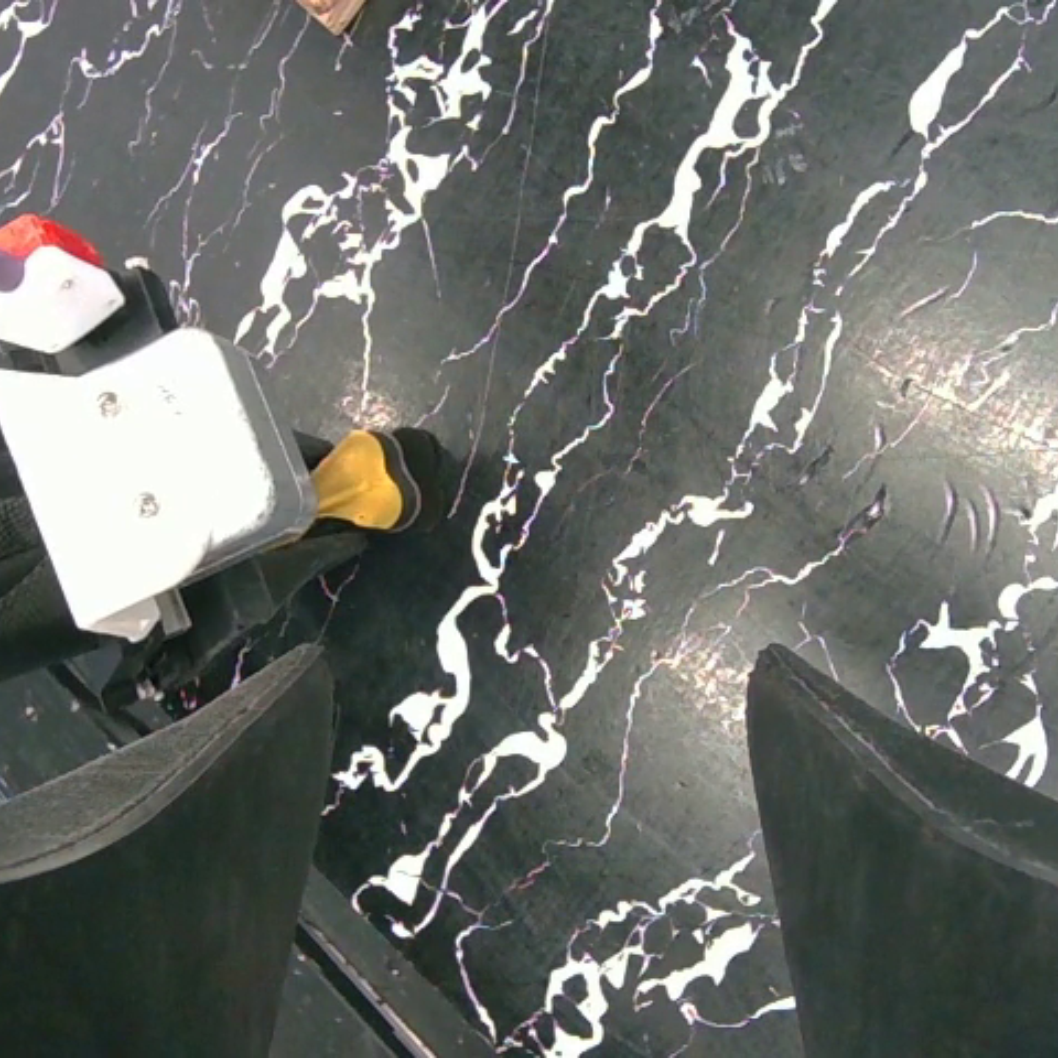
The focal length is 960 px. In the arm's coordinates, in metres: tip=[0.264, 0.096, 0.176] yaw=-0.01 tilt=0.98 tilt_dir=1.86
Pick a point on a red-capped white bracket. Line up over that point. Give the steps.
Red-capped white bracket: pixel (38, 318)
Going straight down, the gripper lands at: (751, 615)
Offset right in the image ~ -0.086 m
Offset up in the image ~ 0.059 m
Image right, in the arm's axes = (cos(yaw), sin(yaw)) = (cos(-0.01), sin(-0.01)) = (1.000, -0.010)
Image up, in the arm's axes = (-sin(yaw), cos(yaw)) = (0.010, 1.000)
Move = offset right * image right + offset up * image up = -0.086 * (1.000, -0.010) + 0.059 * (0.010, 1.000) = (-0.085, 0.060) m
Target = tip + move = (0.264, 0.096) + (-0.085, 0.060) = (0.179, 0.156) m
Distance to move = sqrt((-0.085)**2 + 0.060**2) = 0.104 m
Lined up already (within 0.02 m)? 0.104 >= 0.02, so no
